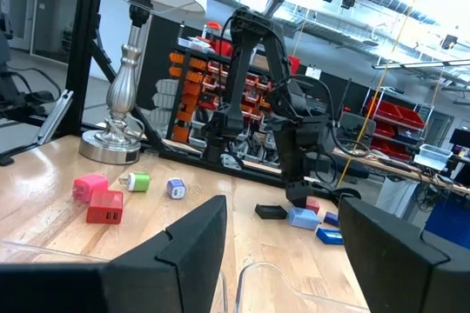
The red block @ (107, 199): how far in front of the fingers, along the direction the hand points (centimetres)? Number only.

25.7

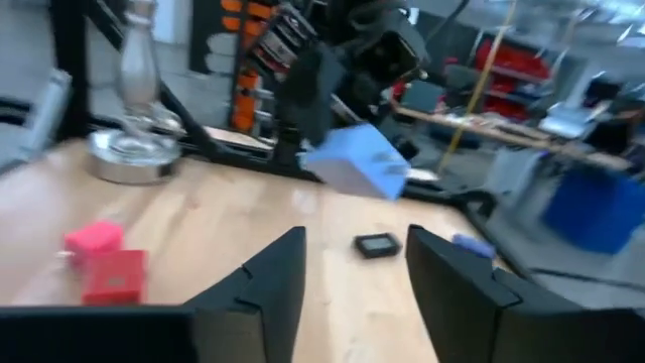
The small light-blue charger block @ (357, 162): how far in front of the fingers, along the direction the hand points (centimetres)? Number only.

9.9

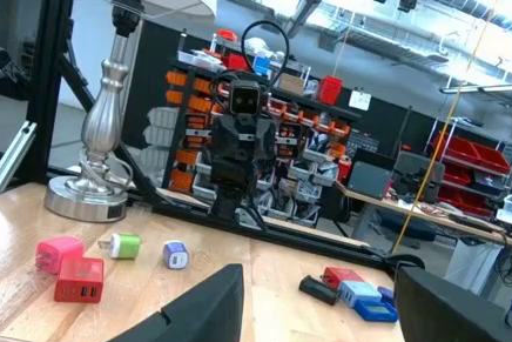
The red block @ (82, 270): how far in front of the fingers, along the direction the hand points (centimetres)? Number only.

25.4

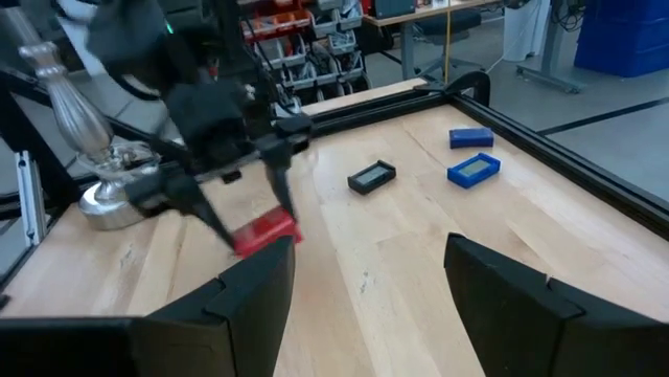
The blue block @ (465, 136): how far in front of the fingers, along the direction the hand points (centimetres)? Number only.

40.0

